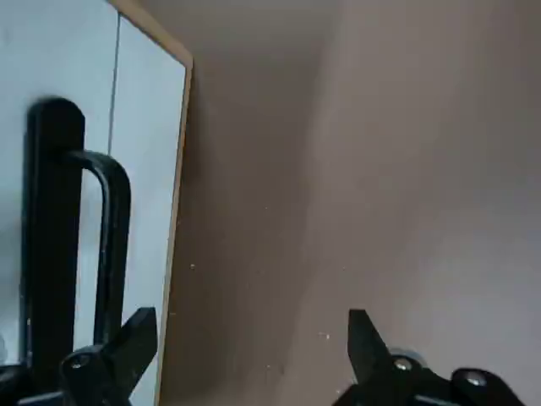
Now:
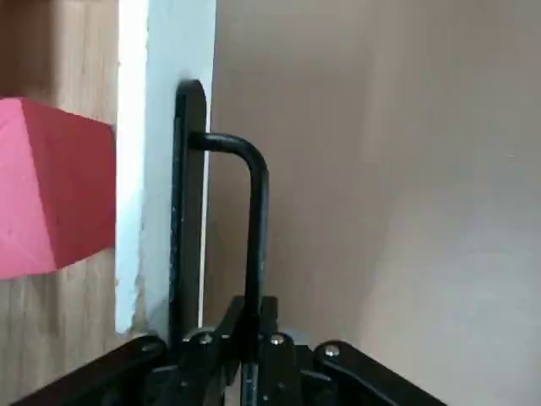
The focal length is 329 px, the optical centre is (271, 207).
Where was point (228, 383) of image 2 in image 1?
on the gripper
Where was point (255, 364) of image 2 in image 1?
moved
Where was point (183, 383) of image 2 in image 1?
on the gripper
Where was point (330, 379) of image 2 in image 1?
on the gripper
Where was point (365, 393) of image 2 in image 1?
on the gripper
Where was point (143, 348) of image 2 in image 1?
on the gripper
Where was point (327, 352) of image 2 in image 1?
on the gripper
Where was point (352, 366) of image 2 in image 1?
on the gripper
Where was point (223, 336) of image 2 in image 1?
on the gripper
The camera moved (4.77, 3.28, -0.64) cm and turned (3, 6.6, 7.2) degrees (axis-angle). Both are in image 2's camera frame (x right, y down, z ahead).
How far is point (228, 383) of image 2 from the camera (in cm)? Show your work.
In image 1: it moves with the camera, so can't triangulate
Depth: about 11.9 cm
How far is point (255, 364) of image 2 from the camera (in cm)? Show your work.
In image 1: it moved, so can't triangulate
Depth: about 13.2 cm
